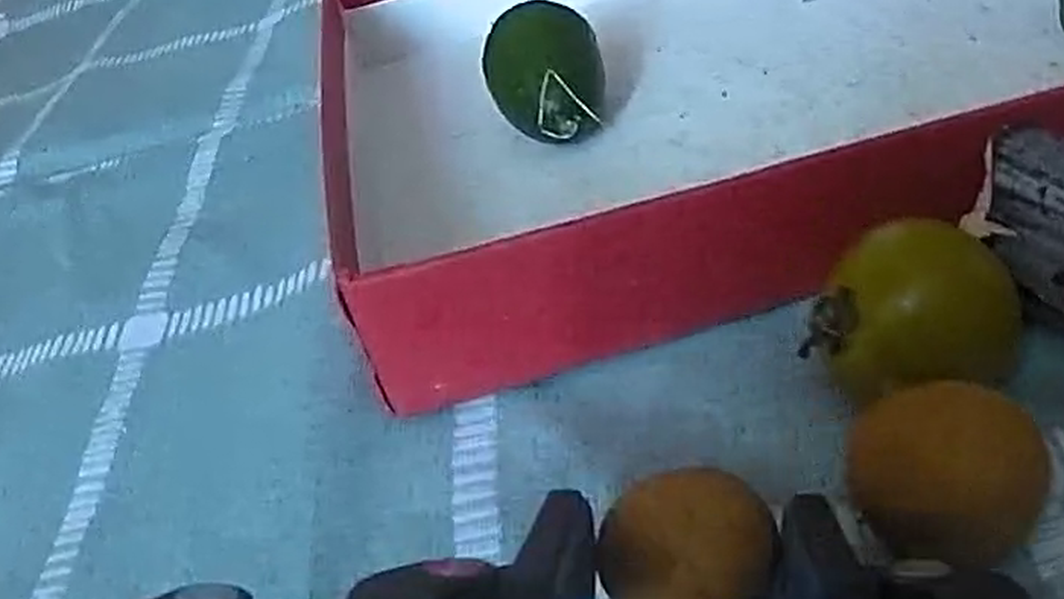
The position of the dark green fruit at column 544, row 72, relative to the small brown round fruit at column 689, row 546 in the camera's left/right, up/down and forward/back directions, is 0.036m to the left, 0.082m up and 0.132m forward.
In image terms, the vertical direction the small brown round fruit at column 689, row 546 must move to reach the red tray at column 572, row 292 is up.
